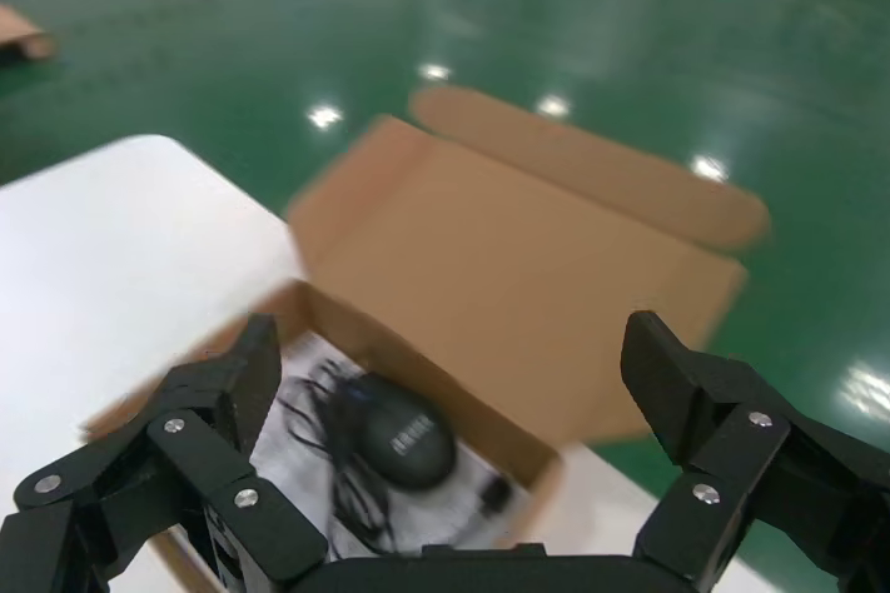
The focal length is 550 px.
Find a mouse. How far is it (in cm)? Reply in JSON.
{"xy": [404, 435], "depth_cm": 33.3}
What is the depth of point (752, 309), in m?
1.335
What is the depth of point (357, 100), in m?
2.146
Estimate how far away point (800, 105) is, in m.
1.870
